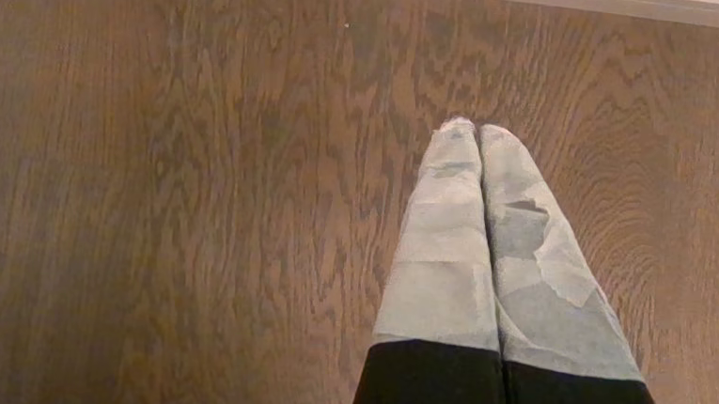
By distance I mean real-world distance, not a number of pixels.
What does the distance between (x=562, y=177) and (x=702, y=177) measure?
159 mm

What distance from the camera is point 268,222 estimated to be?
64.0 centimetres

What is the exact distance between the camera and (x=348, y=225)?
0.636 metres

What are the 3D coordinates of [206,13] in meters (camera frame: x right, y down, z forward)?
(-0.162, -0.201, 0.649)

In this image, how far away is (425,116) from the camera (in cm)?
63.5

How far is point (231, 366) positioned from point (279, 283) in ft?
0.319

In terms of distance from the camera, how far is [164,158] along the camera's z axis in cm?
64.8

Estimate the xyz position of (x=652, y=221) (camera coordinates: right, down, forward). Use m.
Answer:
(0.320, 0.021, 0.631)

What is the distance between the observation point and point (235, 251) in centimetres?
64.1

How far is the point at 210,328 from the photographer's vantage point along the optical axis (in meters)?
0.640

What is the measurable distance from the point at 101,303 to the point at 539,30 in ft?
1.787

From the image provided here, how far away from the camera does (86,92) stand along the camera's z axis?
65.3 centimetres

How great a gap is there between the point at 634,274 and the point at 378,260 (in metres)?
0.277

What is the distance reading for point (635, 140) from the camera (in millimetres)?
634

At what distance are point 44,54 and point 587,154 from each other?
1.930ft

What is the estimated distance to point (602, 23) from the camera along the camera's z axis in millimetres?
642

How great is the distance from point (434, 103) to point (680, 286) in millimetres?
333

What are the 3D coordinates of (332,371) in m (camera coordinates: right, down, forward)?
(-0.027, 0.174, 0.634)
